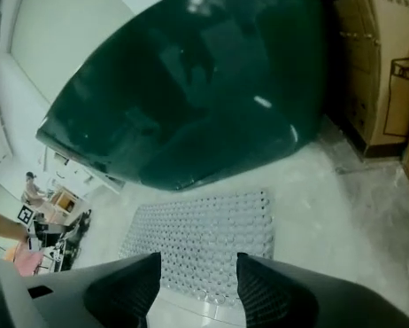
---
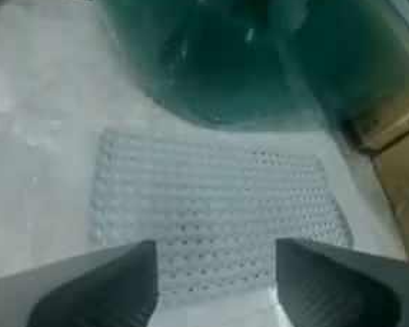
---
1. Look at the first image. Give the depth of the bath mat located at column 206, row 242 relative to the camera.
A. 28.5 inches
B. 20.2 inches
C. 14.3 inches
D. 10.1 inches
C
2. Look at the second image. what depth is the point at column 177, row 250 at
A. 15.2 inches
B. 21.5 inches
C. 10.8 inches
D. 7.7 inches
A
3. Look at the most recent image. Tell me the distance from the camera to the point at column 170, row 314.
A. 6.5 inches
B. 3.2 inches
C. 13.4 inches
C
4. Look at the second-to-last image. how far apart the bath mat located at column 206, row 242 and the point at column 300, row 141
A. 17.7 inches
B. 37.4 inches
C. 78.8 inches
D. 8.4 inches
A
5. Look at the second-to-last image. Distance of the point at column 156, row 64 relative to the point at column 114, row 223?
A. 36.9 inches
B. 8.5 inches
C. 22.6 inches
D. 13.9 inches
A
